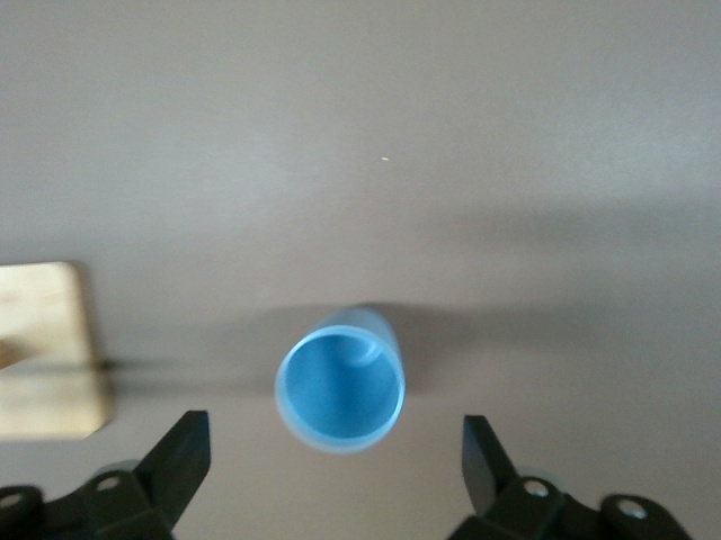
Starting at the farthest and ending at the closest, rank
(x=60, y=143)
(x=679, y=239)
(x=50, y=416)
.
(x=50, y=416) → (x=60, y=143) → (x=679, y=239)

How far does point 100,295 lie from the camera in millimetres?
381

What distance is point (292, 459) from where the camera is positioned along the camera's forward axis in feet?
1.30

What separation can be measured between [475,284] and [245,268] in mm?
192

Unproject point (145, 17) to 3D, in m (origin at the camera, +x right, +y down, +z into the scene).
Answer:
(-0.170, -0.202, 0.338)

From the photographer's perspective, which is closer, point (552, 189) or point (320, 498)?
point (552, 189)

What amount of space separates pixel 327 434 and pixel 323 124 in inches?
9.10

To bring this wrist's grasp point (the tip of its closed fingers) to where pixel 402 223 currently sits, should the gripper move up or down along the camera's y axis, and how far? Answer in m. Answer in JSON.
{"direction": "up", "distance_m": 0.104}

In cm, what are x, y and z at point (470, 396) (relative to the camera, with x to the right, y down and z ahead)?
(9.1, 10.4, 37.2)

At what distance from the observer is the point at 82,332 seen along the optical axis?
37.9 centimetres

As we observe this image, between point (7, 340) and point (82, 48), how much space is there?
258 mm

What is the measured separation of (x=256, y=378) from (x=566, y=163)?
311 millimetres

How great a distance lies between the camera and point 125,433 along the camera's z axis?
1.322 ft

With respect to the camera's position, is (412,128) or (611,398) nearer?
(412,128)

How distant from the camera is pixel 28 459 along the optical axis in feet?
1.36

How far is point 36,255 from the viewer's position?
0.38 m

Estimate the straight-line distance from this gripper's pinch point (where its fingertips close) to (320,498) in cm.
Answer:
27.8

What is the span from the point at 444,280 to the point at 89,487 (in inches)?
11.34

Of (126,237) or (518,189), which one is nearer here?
(518,189)

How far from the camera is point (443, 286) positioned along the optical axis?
35.8cm

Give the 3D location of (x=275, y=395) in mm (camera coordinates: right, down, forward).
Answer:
(-78, 107, 386)

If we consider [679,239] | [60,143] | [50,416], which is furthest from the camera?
[50,416]

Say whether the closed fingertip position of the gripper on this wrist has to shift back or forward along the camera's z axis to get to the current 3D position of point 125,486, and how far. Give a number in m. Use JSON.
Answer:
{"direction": "back", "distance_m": 0.057}

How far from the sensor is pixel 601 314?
1.156ft

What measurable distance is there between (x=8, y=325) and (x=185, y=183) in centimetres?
20.5

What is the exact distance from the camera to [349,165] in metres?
0.35

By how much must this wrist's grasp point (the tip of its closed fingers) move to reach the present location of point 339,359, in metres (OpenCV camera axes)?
(-0.010, 0.009, 0.205)
